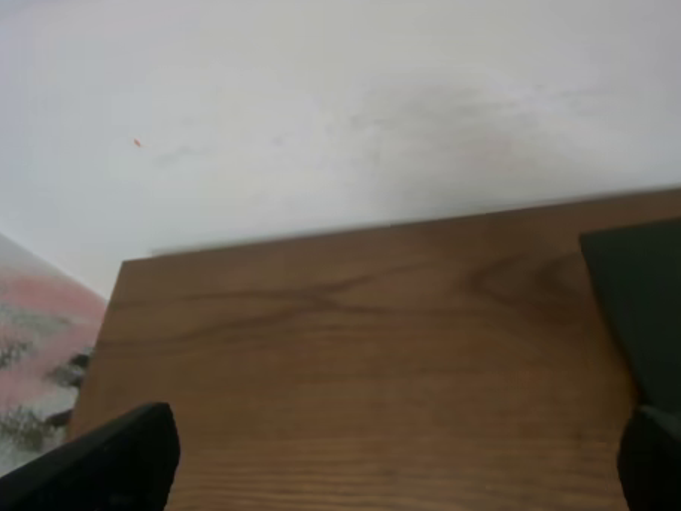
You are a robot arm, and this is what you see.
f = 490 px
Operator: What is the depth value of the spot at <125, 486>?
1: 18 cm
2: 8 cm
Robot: 2
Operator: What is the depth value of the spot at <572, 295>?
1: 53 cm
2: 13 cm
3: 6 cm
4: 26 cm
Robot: 1
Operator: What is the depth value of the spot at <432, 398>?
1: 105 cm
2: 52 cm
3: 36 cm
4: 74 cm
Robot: 2
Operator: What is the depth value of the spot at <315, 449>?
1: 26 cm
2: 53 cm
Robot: 2
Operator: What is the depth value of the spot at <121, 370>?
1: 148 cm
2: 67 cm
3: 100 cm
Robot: 2
